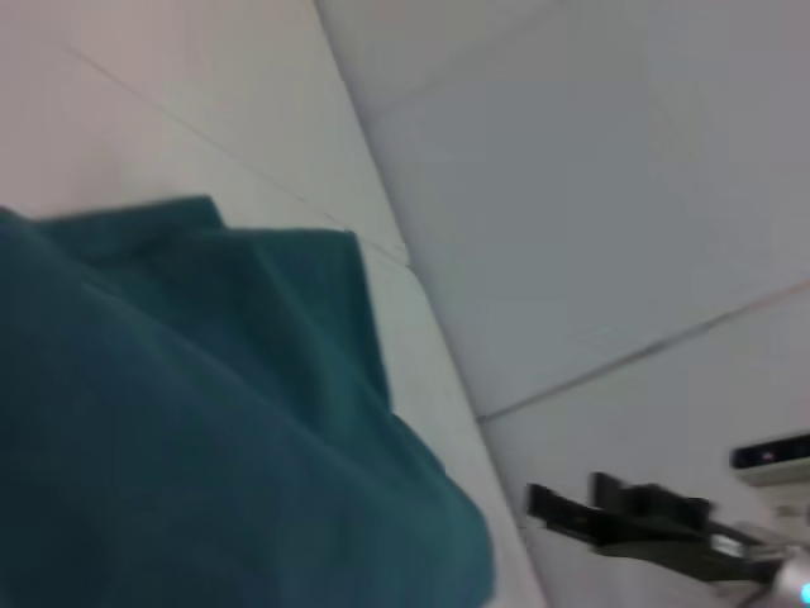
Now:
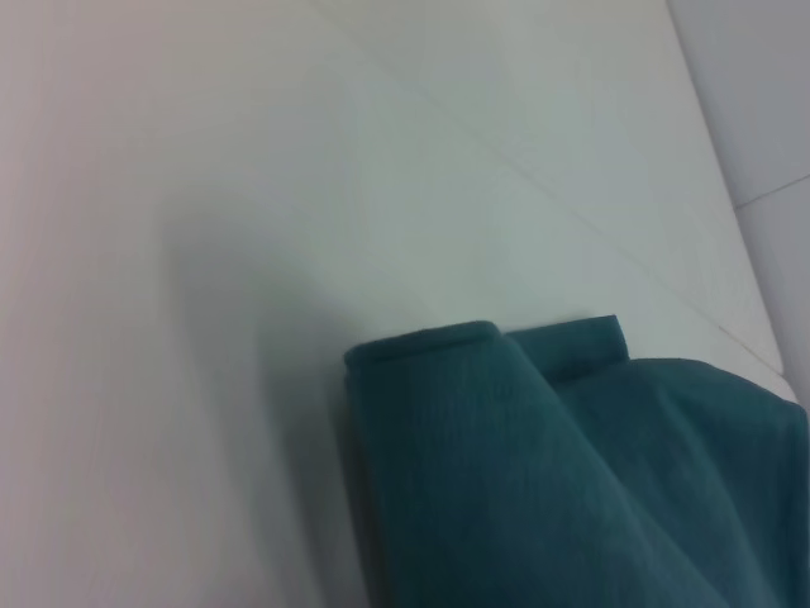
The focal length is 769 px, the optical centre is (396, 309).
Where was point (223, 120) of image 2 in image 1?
out of view
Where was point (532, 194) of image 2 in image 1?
[144, 108]
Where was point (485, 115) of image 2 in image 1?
[84, 30]
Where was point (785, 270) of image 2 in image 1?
[404, 174]
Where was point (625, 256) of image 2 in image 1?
[250, 166]
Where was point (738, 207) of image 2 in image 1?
[363, 120]
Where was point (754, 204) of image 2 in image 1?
[376, 117]
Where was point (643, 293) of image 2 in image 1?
[270, 199]
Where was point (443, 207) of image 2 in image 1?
[41, 121]
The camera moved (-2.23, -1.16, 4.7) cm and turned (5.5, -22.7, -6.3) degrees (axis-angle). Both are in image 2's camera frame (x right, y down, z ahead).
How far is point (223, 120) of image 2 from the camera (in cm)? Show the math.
In image 1: out of view, so can't triangulate
Estimated depth ≈ 23.6 cm
